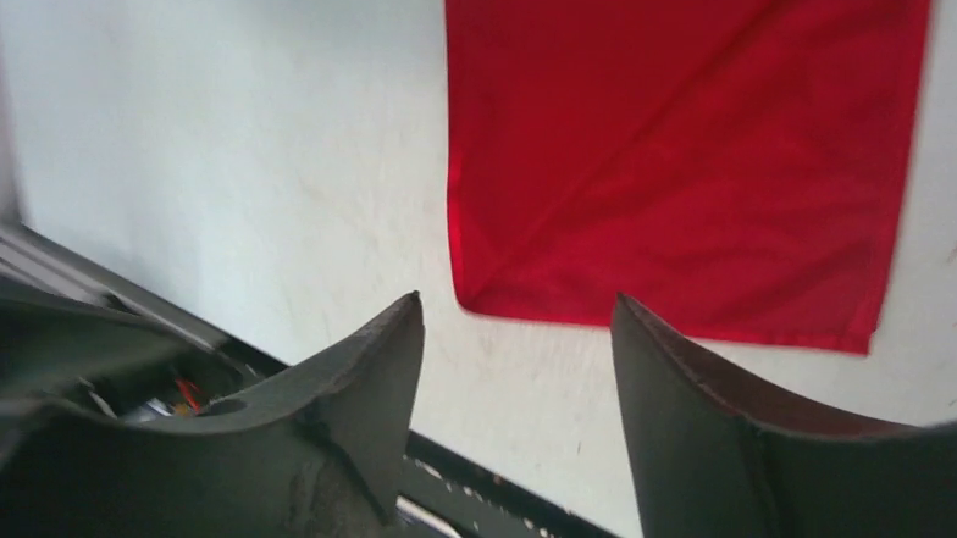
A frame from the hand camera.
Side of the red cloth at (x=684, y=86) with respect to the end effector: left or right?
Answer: Right
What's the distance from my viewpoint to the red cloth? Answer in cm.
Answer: 27.0 centimetres
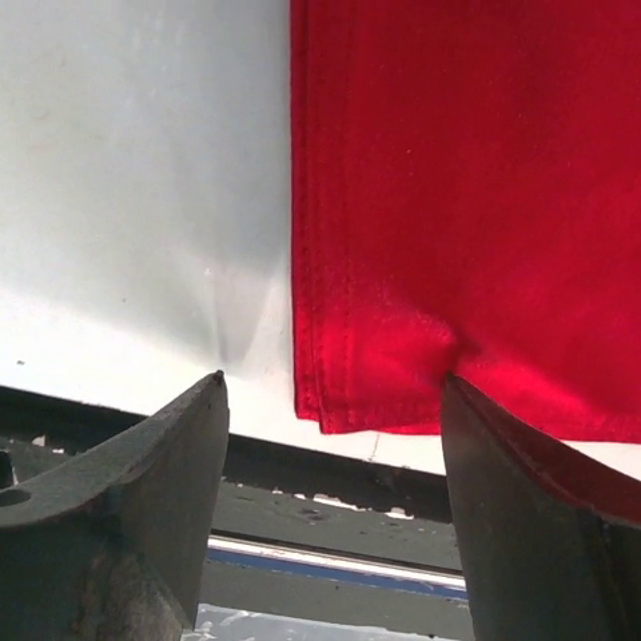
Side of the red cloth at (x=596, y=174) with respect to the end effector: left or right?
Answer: Right
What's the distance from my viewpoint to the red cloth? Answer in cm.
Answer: 11.1 centimetres
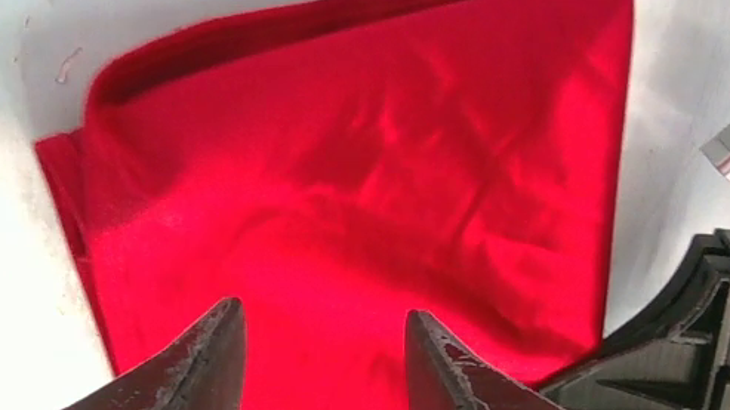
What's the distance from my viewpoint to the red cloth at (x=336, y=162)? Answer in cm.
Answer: 22.3 centimetres
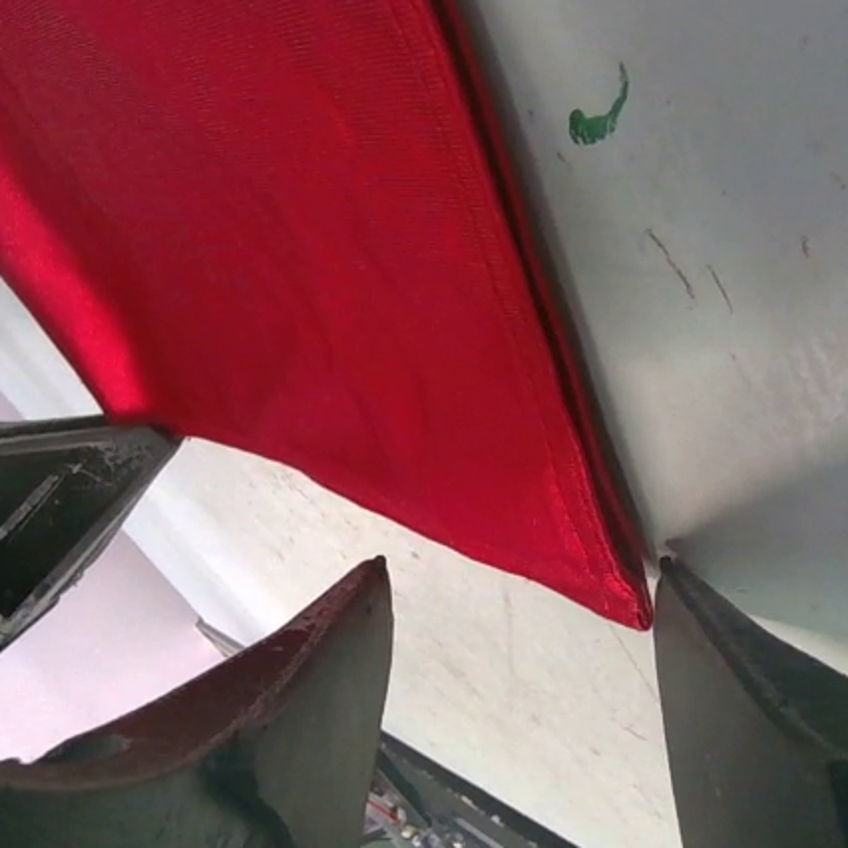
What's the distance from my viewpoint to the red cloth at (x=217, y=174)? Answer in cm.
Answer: 15.7 centimetres
